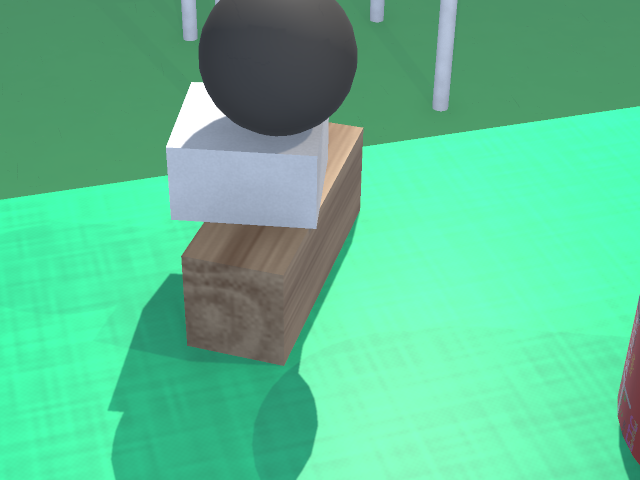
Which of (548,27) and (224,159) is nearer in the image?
(224,159)

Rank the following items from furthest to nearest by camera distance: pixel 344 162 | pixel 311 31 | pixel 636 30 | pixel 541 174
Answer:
pixel 636 30
pixel 541 174
pixel 344 162
pixel 311 31

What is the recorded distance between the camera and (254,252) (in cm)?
31.8

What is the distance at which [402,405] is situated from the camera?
315 millimetres

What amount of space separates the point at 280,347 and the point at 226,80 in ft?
0.249

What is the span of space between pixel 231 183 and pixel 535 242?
0.366 ft

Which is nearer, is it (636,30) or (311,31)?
(311,31)

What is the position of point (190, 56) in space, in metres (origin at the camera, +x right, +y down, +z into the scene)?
(-0.245, -0.348, 2.211)

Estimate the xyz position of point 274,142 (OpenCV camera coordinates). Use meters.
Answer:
(-0.012, -0.027, 0.319)

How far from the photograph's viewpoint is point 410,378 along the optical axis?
0.324 metres

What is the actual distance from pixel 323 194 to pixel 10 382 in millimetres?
103

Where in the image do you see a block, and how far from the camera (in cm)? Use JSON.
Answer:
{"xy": [242, 169], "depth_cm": 31.8}

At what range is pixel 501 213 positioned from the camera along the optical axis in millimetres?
392

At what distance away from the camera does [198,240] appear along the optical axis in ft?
1.056

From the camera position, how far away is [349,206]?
0.375 m

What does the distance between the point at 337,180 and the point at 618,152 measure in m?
0.129

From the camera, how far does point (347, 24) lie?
30.7 cm

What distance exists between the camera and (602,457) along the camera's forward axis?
300mm
